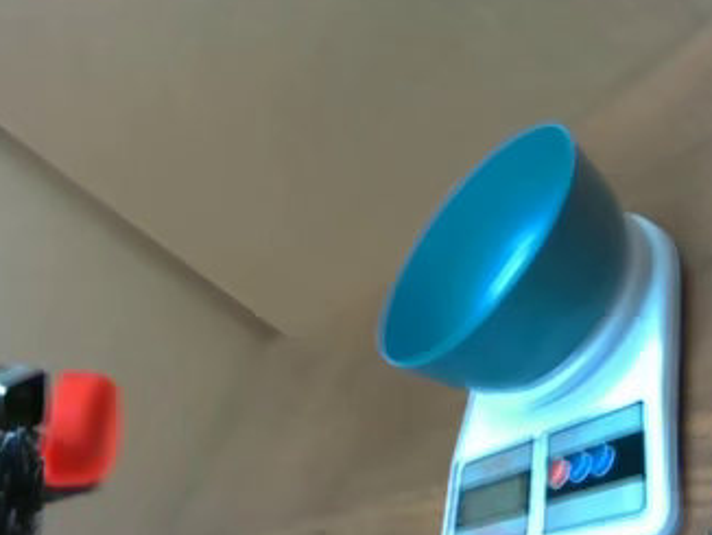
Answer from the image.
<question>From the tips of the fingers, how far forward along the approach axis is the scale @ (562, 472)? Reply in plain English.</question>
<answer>In the pointing direction, the distance still to close between the jaws and the scale @ (562, 472) is 19.7 cm.</answer>
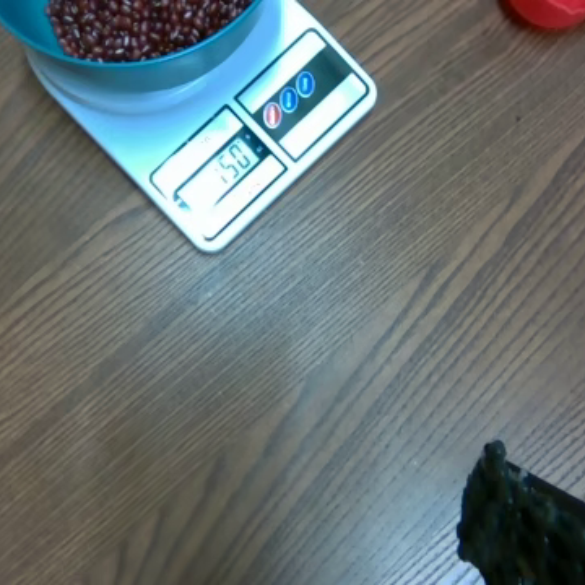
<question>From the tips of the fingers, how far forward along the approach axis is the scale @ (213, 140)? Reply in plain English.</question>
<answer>In the pointing direction, the distance still to close between the jaws and the scale @ (213, 140) is 26.4 cm.</answer>
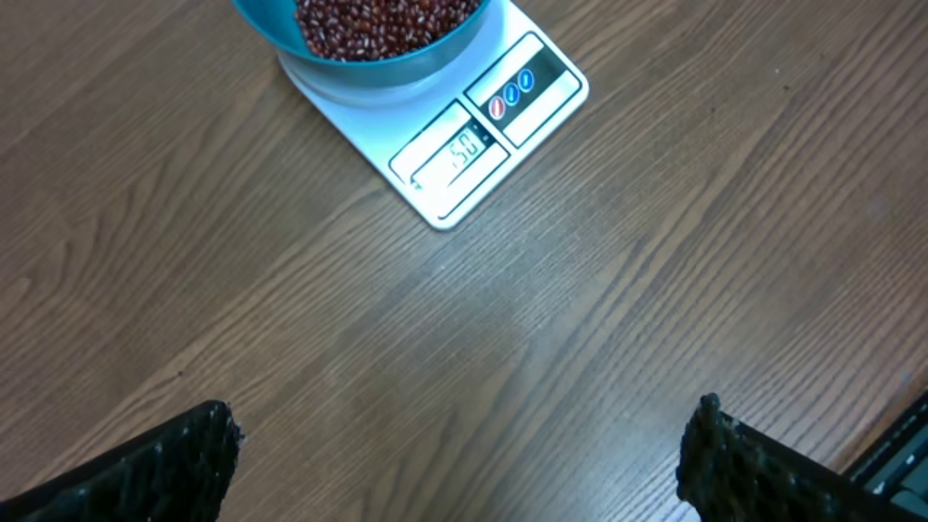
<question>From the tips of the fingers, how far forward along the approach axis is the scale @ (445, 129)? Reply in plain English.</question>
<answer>In the pointing direction, the distance still to close between the jaws and the scale @ (445, 129) is 26.4 cm.</answer>
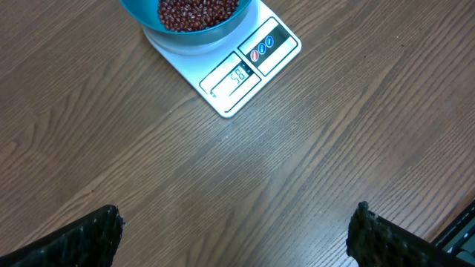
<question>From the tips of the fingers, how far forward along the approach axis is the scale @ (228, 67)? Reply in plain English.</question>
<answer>In the pointing direction, the distance still to close between the jaws and the scale @ (228, 67) is 26.5 cm.</answer>
